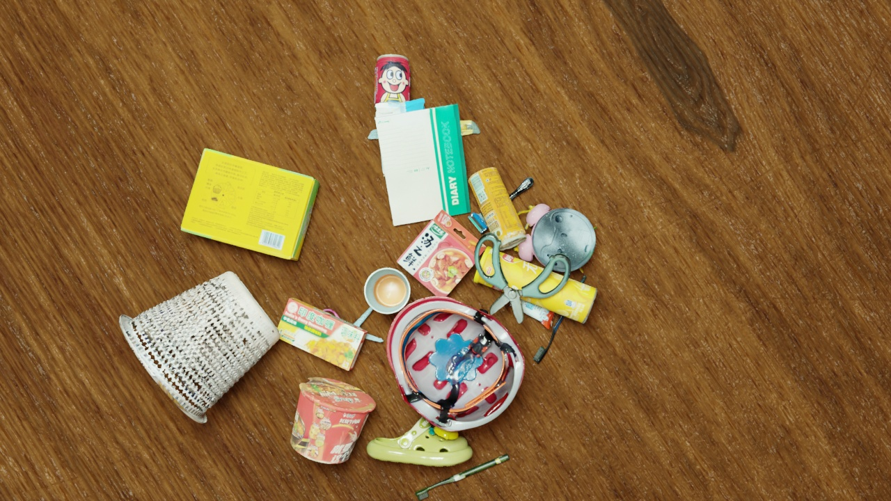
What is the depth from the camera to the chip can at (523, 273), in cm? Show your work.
Opposite edges: (480, 263), (592, 306)
Physical size parallel to the image plane ≈ 21.7 cm
Apparent size = √((592 − 480)² + (306 − 263)²) = 120 px
Focal length ≈ 640 px
Depth = focal length × physical size / apparent size = 640 × 21.7 / 120 = 115.7 cm
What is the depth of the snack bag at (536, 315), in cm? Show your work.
Opposite edges: (521, 306), (553, 321)
Physical size parallel to the image plane ≈ 6.6 cm
Apparent size = √((553 − 521)² + (321 − 306)²) = 35 px
Depth = focal length × physical size / apparent size = 640 × 6.6 / 35 = 120.7 cm
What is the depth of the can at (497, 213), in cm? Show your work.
Opposite edges: (479, 170), (515, 247)
Physical size parallel to the image plane ≈ 15.4 cm
Apparent size = √((515 − 479)² + (247 − 170)²) = 85 px
Depth = focal length × physical size / apparent size = 640 × 15.4 / 85 = 116.0 cm
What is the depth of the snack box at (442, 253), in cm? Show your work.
Opposite edges: (464, 227), (418, 281)
Physical size parallel to the image plane ≈ 13.1 cm
Apparent size = √((464 − 418)² + (281 − 227)²) = 71 px
Depth = focal length × physical size / apparent size = 640 × 13.1 / 71 = 118.1 cm
